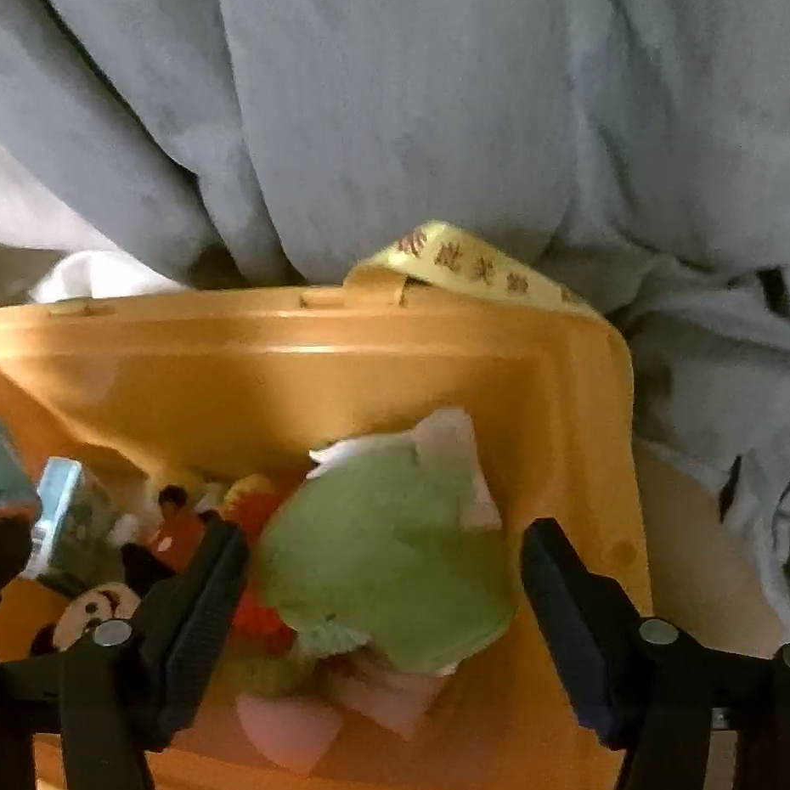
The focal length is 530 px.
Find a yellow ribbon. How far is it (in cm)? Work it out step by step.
Location: (460, 266)
Edge pixels: (477, 298), (490, 244)
Size in the image = sqrt((490 - 477)**2 + (298 - 244)**2) = 56 px
Physical size ~ 1.8 cm
Distance from the camera = focal length * physical size / size in the image = 530 * 1.8 / 56 = 17.0 cm
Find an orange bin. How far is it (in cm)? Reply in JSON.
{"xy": [306, 357], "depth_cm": 19.4}
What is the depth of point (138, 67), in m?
0.169
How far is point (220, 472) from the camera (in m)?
0.272
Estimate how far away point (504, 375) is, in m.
0.191
